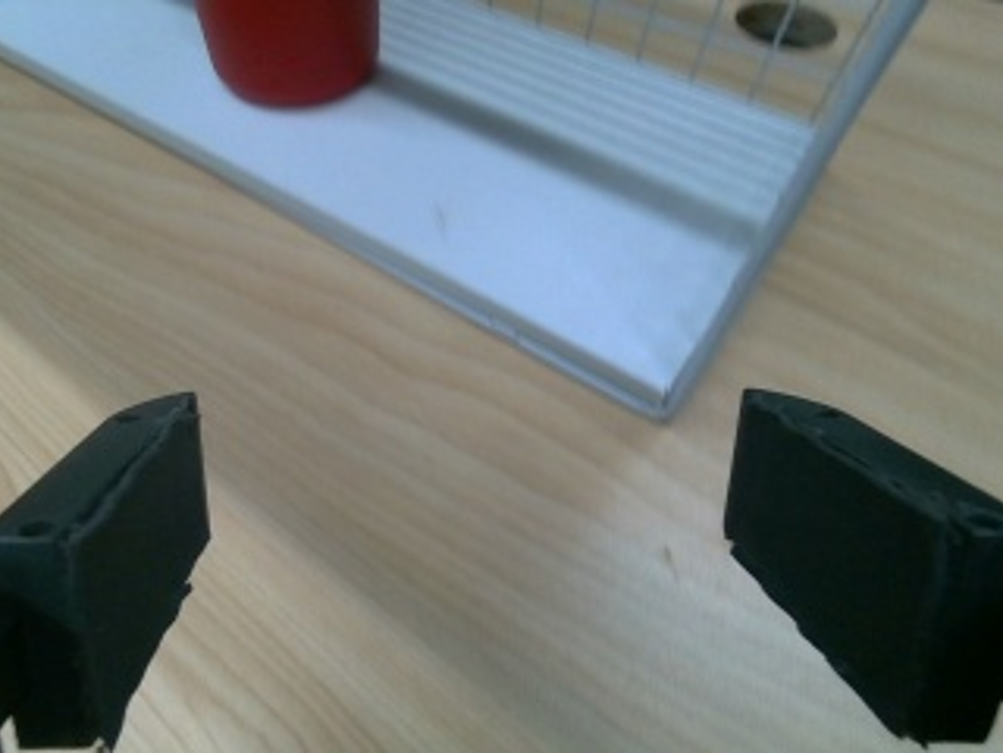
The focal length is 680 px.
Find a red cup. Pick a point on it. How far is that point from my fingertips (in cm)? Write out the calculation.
Where the fingertips would meet: pixel (460, 415), depth ≈ 11.2 cm
Red cup: pixel (293, 48), depth ≈ 26.4 cm
Forward = object depth - fingertip depth = 26.4 - 11.2 = 15.2 cm
Right of the fingertips ≈ -5.3 cm
Down from the fingertips ≈ -13.4 cm
Straight-line distance = √(forward² + right² + down²) = √(15.2² + (-5.3)² + (-13.4)²) = 20.9 cm
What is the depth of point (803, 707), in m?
0.17
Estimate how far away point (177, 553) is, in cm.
8.4
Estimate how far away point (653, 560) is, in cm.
18.8
